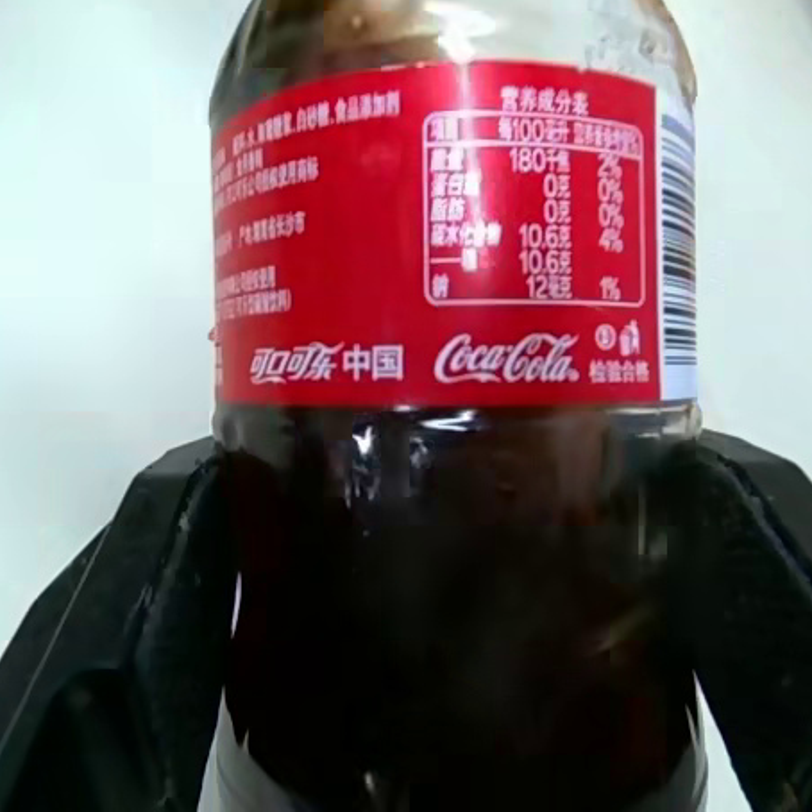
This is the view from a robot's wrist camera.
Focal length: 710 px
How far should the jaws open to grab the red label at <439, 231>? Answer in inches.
roughly 1.3 in
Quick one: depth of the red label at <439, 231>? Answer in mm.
roughly 68 mm
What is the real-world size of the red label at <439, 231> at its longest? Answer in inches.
roughly 2.0 in
